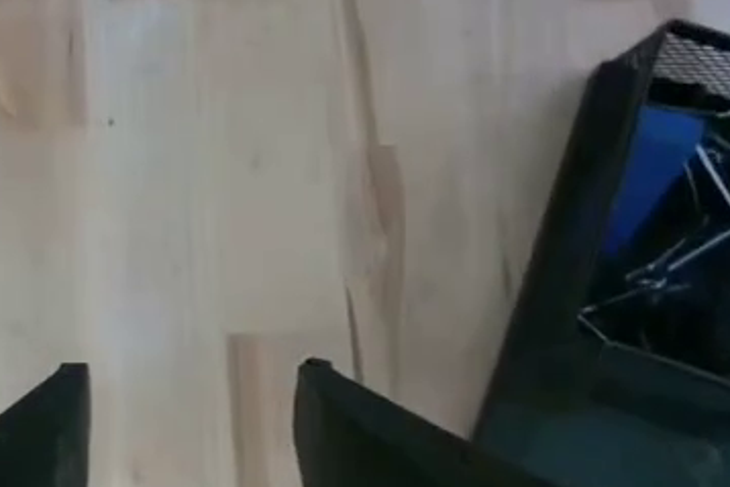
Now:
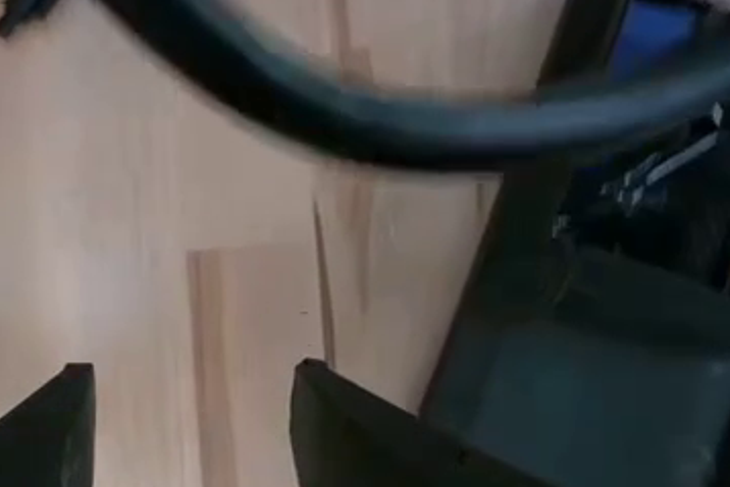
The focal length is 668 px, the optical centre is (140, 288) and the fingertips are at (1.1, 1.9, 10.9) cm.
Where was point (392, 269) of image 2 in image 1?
[421, 352]
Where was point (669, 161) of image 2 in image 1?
[693, 253]
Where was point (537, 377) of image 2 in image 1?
[567, 462]
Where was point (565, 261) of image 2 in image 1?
[592, 350]
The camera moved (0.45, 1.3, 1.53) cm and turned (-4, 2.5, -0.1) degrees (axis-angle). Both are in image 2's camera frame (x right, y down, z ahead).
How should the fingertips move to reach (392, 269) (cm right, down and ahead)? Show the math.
Match in image 1: (421, 352)
Lens distortion: small
Corrected for the turn = (421, 352) rotated by (4, -2.5, 0.1) degrees = (386, 305)
Disparity in y = 305 − 269 = 36 px
Pixels from centre = 305 − 288 = 17 px
Depth = (focal length × move down − pixels from centre × move ahead) ÷ disparity = (668 × 1.3 − 17 × 1.53) ÷ 36 = (868.4 − 26.01) ÷ 36 = 842.39 ÷ 36 = 23.4 cm
Right of the camera = (x − centre x) × depth ÷ focal length = (392 − 140) × 23.4 ÷ 668 = 8.8 cm
Down from the camera = (y − centre y) × depth ÷ focal length = (269 − 288) × 23.4 ÷ 668 = -0.7 cm
From the fingertips = (right, down, depth) − fingertips = (8.8, -0.7, 23.4) − (1.1, 1.9, 10.9) = (7.7, -2.6, 12.5) cm
Between the fingers? no
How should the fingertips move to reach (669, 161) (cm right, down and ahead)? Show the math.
Match in image 1: (693, 253)
Lens distortion: small
Corrected for the turn = (693, 253) rotated by (4, -2.5, 0.1) degrees = (649, 209)
Disparity in y = 209 − 161 = 48 px
Pixels from centre = 209 − 288 = -79 px
Depth = (focal length × move down − pixels from centre × move ahead) ÷ disparity = (668 × 1.3 − (-79) × 1.53) ÷ 48 = (868.4 − (-120.87)) ÷ 48 = 989.27 ÷ 48 = 20.6 cm
Right of the camera ≈ 16.6 cm
Down from the camera ≈ -4.0 cm
From the fingertips = (right, down, depth) − fingertips = (16.6, -4.0, 20.6) − (1.1, 1.9, 10.9) = (15.5, -5.9, 9.7) cm
Between the fingers? no
